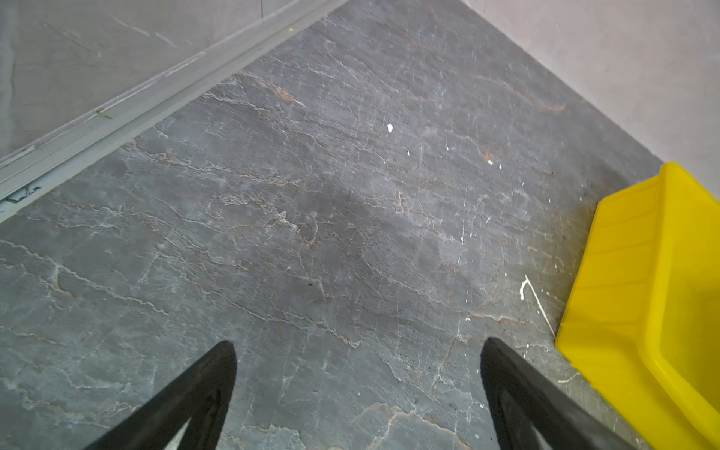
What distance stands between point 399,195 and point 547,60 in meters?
0.421

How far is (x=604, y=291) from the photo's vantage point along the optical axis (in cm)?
23.1

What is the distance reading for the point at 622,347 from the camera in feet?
0.619

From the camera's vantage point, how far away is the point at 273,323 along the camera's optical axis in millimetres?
180

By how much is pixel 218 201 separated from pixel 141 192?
0.169ft

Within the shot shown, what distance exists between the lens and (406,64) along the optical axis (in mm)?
321

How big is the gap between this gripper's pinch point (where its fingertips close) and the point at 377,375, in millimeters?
110

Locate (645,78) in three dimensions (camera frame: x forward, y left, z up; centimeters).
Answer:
(39.9, -45.4, 20.2)

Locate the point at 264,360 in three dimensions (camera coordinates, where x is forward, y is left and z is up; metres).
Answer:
(0.171, 0.065, -0.091)

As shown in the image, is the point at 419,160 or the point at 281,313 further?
the point at 419,160

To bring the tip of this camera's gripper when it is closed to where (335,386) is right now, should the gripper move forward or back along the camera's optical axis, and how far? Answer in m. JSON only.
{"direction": "forward", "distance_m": 0.082}

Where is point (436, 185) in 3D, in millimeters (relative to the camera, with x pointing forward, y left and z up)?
(265, -80, 30)

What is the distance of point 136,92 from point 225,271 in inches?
7.99

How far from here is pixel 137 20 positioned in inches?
9.00

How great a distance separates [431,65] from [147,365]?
0.397m

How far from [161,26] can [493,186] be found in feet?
1.243

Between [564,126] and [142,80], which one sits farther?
[564,126]

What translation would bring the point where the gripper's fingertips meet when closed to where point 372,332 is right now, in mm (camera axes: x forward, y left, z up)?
(102, -11, -34)

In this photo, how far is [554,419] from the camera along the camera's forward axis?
2.41 inches

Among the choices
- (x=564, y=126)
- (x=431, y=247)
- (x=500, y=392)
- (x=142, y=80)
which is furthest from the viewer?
(x=564, y=126)

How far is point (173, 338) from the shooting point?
161 millimetres

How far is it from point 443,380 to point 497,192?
0.634 ft

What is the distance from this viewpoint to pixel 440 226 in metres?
0.248

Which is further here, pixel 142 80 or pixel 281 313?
pixel 142 80

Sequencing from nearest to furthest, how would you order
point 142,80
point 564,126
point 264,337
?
point 264,337
point 142,80
point 564,126

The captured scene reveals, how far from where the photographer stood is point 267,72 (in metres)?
0.257

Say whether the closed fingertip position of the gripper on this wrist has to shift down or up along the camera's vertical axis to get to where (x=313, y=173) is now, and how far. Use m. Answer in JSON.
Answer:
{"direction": "up", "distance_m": 0.087}
